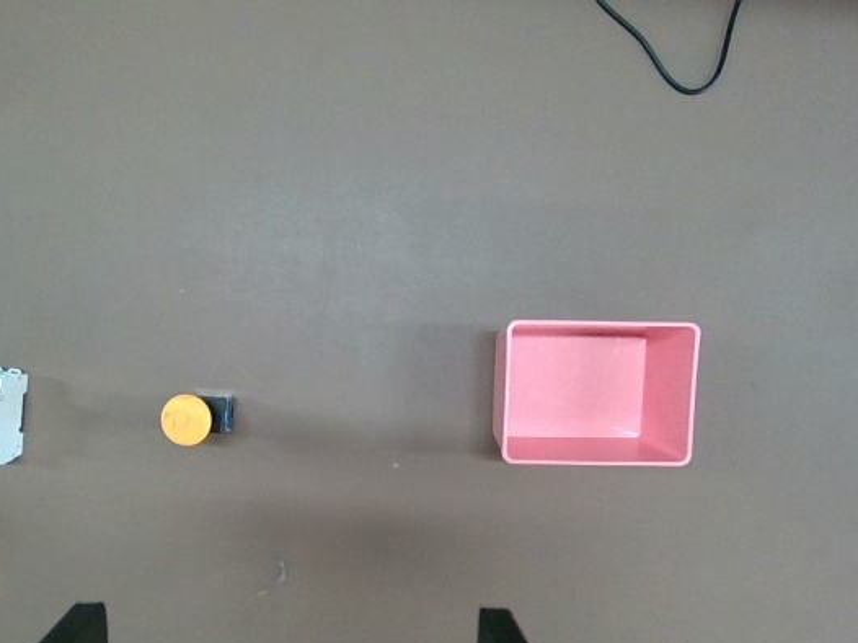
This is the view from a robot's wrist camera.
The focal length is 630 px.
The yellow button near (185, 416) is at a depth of 0.470 m.
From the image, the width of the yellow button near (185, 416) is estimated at 0.039 m.
